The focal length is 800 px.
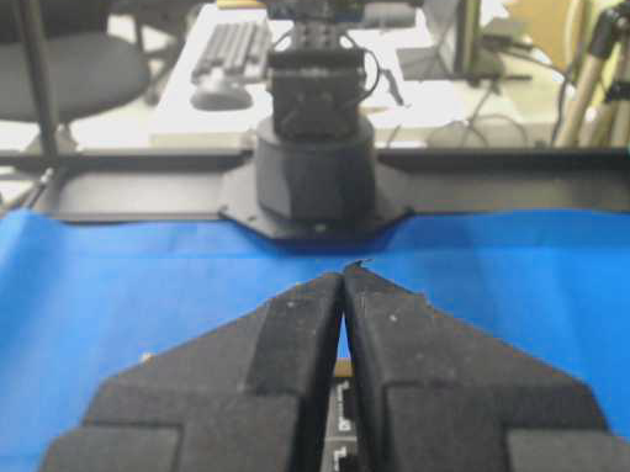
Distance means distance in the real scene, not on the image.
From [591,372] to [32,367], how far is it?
43.4 centimetres

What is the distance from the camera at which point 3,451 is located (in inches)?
21.20

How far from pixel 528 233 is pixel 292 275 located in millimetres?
246

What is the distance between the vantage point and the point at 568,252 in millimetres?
782

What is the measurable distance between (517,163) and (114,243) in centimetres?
48.9

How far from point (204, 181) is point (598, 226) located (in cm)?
43.9

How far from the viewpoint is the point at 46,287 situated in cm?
72.6

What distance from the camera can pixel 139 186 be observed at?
3.046 feet

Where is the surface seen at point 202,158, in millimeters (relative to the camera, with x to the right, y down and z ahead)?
(-135, -94, 972)

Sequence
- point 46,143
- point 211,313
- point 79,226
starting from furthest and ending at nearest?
1. point 46,143
2. point 79,226
3. point 211,313

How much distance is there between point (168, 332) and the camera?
666 millimetres

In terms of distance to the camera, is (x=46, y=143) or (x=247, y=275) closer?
(x=247, y=275)

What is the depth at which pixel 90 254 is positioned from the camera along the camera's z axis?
782 mm

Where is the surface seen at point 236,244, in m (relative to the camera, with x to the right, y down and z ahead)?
(-0.078, 0.009, 0.796)

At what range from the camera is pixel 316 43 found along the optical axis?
2.415 ft

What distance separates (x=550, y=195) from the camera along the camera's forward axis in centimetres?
91.3

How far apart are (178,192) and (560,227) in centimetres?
41.8

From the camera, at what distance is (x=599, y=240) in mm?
800

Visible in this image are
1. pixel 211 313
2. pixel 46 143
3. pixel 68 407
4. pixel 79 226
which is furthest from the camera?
pixel 46 143

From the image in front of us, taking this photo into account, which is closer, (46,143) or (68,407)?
(68,407)

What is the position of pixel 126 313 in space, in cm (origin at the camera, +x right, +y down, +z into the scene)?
(-16.3, 6.7, 69.1)

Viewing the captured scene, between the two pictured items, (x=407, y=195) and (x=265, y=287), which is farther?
(x=407, y=195)

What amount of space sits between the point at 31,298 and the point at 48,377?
120 mm
